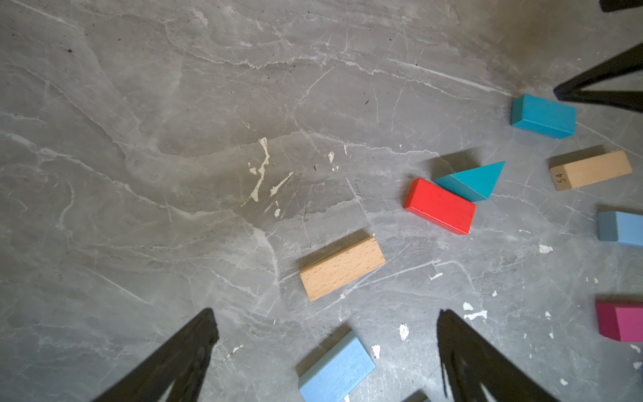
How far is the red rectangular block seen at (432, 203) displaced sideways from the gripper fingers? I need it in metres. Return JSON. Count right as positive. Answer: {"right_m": 0.10}
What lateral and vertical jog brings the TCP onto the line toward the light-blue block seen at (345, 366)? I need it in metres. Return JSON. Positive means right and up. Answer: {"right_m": 0.02, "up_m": -0.11}
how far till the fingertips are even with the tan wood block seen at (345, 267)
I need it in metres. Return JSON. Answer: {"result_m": 0.09}
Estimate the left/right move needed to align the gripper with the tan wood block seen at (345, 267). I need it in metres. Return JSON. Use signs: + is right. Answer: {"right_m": 0.02}
